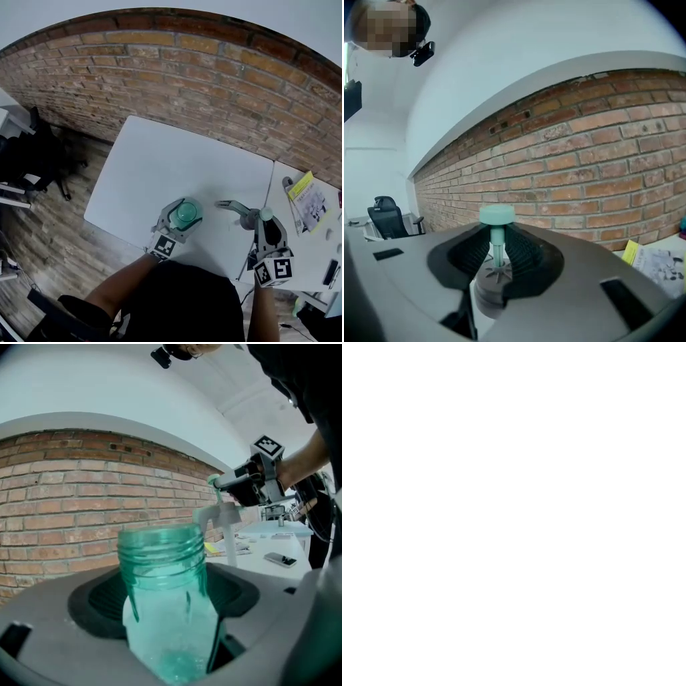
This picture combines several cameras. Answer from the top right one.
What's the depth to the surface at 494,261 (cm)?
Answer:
The camera is 9.7 cm from the surface at 494,261.
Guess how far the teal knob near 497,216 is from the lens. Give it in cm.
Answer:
Maybe 9.5 cm.
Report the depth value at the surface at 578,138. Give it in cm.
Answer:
Its depth is about 33.4 cm.
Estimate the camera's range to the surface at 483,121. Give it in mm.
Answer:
524 mm.
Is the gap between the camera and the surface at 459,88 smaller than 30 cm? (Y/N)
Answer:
N
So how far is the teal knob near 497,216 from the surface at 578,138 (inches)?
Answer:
My estimate is 14.9 in.
